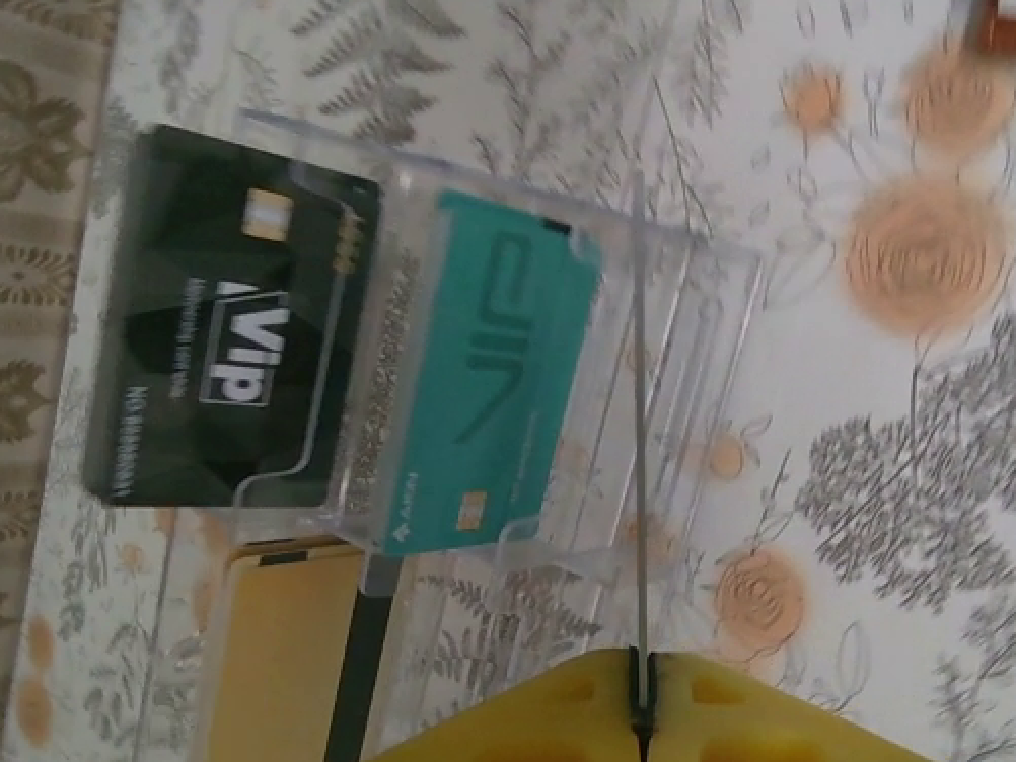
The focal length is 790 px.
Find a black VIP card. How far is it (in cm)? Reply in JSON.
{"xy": [236, 307], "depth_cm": 18.8}
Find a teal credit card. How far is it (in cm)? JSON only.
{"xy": [520, 282], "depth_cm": 20.2}
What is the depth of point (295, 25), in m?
0.32
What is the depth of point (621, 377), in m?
0.25
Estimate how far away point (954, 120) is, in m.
0.20
